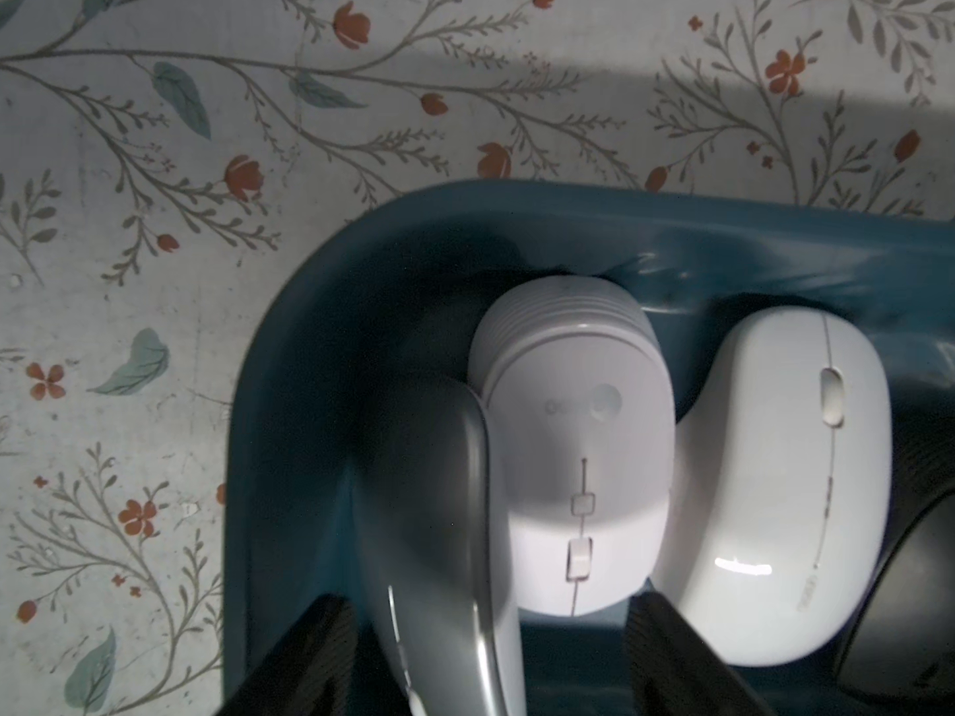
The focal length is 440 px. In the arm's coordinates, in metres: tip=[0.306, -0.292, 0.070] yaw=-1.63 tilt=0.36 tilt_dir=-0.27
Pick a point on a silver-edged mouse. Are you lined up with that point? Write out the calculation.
Silver-edged mouse: at (440, 550)
Where the gripper would land: (481, 596)
Gap right in the picture: about -0.010 m
Gap up in the picture: about 0.008 m
Picture right, in the arm's axes = (cos(yaw), sin(yaw)) = (cos(-1.63), sin(-1.63)) = (-0.059, -0.998)
Picture up, in the arm's axes = (-sin(yaw), cos(yaw)) = (0.998, -0.059)
Move = gap right * picture right + gap up * picture up = -0.010 * (-0.059, -0.998) + 0.008 * (0.998, -0.059) = (0.009, 0.010) m
Goal = tip + move = (0.306, -0.292) + (0.009, 0.010) = (0.315, -0.282) m
Distance to move = sqrt(0.009^2 + 0.010^2) = 0.013 m
Lined up (within 0.02 m)? 0.013 < 0.02, so yes
